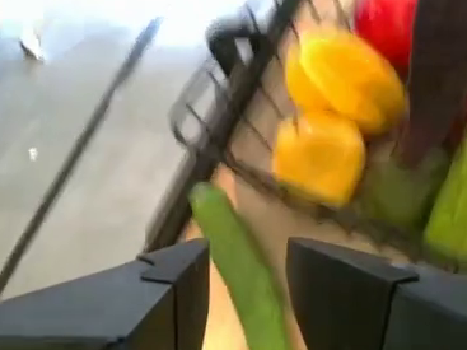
Vertically in the frame, which direction is the yellow pepper located at x=317, y=162 from the cucumber located at x=236, y=251: down or up?
Up
The yellow pepper located at x=317, y=162: which way does the cucumber located at x=236, y=251 have to move to get there, right or left?
Right
Is the yellow pepper located at x=317, y=162 narrow enough to fit between the fingers when they open to 130 mm?
Yes
